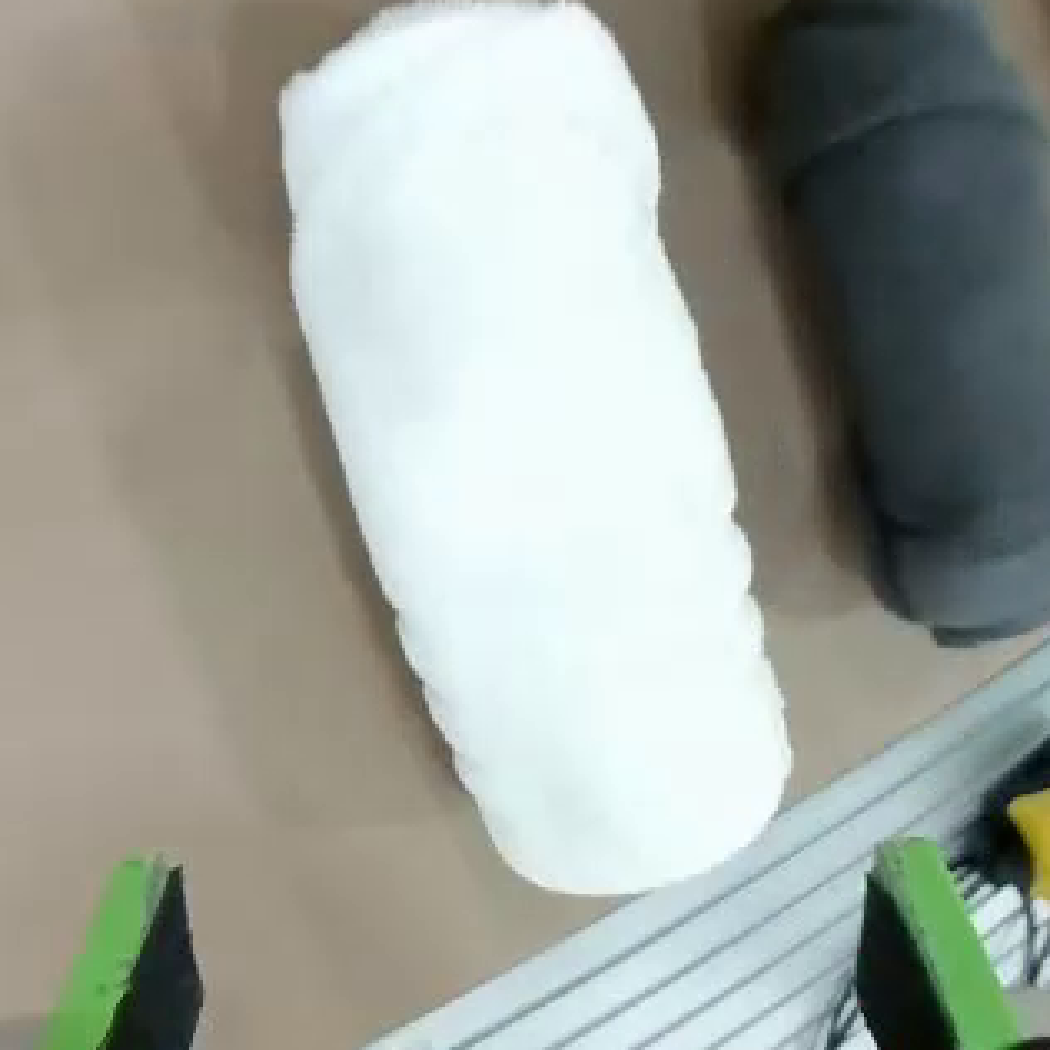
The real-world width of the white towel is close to 3.4 in.
